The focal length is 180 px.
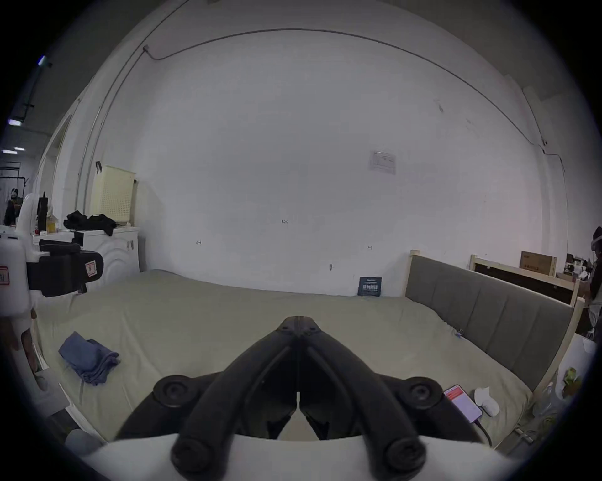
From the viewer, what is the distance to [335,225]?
1.18m

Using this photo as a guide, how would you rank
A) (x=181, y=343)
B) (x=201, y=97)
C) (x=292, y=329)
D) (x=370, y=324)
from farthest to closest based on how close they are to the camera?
(x=201, y=97), (x=370, y=324), (x=181, y=343), (x=292, y=329)

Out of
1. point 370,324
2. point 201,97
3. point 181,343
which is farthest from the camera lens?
point 201,97

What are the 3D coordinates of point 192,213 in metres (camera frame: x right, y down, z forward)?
(-0.814, -0.208, 1.175)

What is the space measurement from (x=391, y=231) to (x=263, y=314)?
3.301ft

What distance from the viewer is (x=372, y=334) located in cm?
66.5

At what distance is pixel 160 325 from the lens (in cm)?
52.0

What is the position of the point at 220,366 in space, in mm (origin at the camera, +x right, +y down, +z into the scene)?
(-246, 382, 418)

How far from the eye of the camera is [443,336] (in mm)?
533

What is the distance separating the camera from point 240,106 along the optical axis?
3.630 feet

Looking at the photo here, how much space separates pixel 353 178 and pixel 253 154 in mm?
726

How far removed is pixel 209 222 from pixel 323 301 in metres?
0.95

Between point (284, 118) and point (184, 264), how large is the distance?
1358 mm

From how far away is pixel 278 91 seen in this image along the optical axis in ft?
3.59

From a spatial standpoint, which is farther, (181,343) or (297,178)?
(297,178)

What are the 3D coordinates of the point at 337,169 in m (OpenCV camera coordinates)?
(0.250, -0.491, 1.153)

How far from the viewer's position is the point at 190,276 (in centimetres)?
120.8

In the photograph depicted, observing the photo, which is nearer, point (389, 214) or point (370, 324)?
point (370, 324)

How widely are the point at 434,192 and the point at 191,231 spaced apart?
1941mm

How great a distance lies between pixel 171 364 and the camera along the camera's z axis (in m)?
0.36

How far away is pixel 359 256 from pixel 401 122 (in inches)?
46.40

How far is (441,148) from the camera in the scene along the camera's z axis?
1.12m
